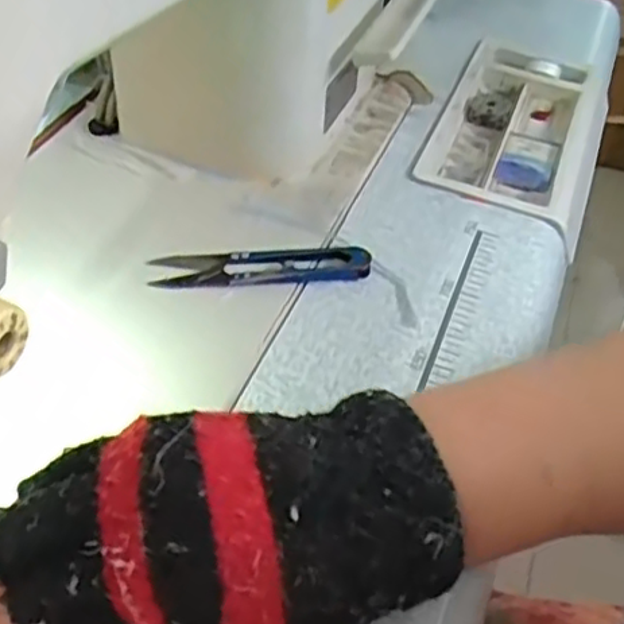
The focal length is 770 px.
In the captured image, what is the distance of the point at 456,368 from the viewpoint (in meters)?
0.348

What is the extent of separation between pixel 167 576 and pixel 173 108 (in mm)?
269

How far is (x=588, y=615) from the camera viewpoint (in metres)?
0.432

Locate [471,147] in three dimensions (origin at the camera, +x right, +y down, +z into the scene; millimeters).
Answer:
(100, -104, 485)

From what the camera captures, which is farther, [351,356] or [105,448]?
[351,356]

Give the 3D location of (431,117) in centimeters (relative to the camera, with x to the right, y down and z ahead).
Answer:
(7.5, -12.2, 48.3)

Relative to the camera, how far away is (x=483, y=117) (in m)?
0.498

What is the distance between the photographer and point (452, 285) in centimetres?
38.2

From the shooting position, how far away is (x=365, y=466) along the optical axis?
0.779 feet

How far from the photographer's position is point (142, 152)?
0.428 m

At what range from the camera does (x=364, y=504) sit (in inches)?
9.04

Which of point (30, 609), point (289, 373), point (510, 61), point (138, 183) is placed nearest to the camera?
point (30, 609)

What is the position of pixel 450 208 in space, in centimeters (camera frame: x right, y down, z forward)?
(7.6, -5.7, 42.3)

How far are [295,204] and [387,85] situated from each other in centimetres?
14.6

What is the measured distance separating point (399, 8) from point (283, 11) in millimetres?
118

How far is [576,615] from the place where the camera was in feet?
1.416

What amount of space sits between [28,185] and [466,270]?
0.760ft

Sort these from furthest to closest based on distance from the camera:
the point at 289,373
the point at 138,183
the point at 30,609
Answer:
1. the point at 138,183
2. the point at 289,373
3. the point at 30,609

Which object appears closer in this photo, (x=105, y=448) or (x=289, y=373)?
(x=105, y=448)

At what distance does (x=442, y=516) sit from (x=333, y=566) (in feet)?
0.123

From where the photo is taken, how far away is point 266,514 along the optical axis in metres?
0.218

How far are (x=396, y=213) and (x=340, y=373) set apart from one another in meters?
0.116

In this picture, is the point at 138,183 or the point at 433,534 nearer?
the point at 433,534
